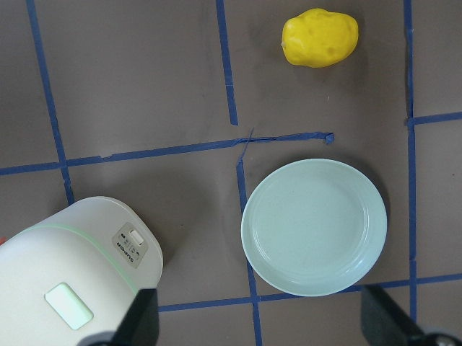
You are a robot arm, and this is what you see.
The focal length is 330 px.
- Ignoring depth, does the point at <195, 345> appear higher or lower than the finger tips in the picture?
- In the picture, the point at <195, 345> appears lower than the finger tips.
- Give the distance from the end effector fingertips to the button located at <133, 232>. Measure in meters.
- 0.280 m from the fingertips.
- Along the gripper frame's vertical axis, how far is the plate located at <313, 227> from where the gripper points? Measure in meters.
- Move the gripper 0.046 m down.
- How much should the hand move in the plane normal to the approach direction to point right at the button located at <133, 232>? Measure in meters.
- You'd move 0.133 m left and 0.037 m down.
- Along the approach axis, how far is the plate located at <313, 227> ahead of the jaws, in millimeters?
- 303 mm forward.
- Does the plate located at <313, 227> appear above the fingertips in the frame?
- Yes.
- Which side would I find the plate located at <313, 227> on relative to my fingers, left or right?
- From what I can see, right.
